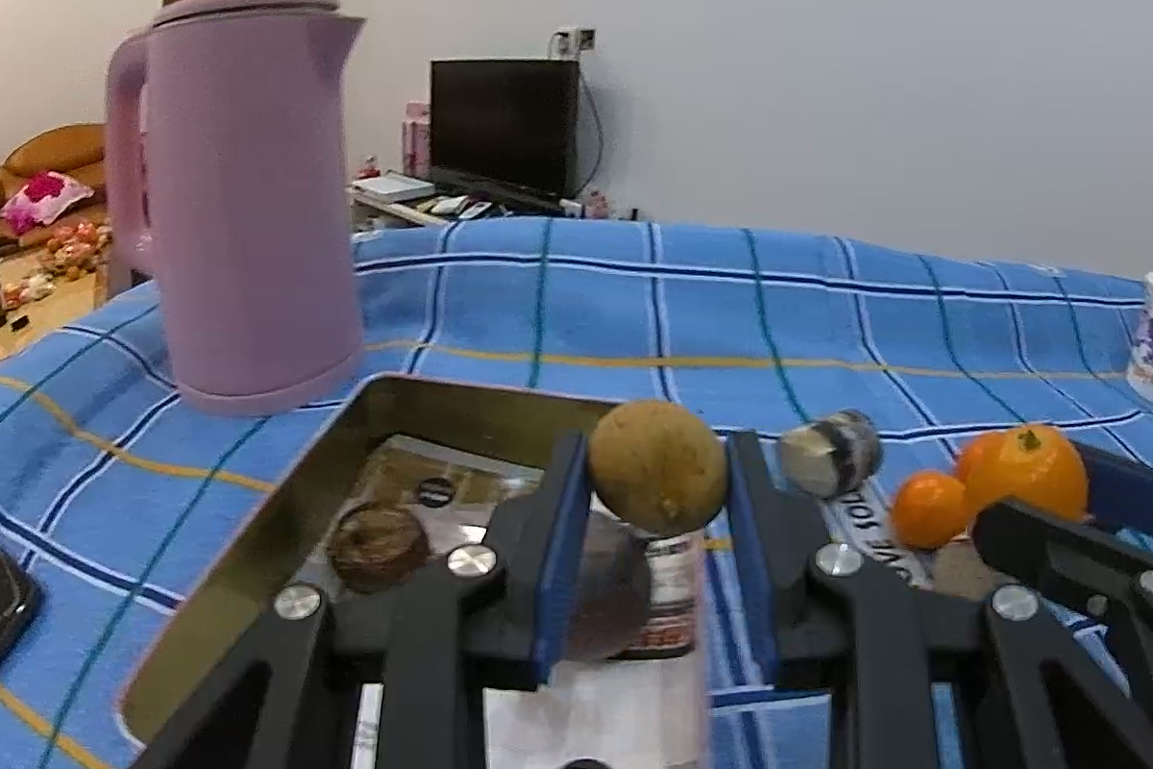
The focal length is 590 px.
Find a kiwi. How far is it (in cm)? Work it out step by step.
Pixel: (654, 461)
Edges: (596, 425), (720, 508)
Apparent size = √((720 − 596)² + (508 − 425)²) = 149 px
True size ≈ 2.9 cm
Distance = focal length × true size ÷ apparent size = 590 × 2.9 ÷ 149 = 11.5 cm
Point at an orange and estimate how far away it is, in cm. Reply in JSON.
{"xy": [932, 501], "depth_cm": 22.3}
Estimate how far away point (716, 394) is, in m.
0.350
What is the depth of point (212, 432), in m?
0.246
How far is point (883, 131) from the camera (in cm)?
135.4
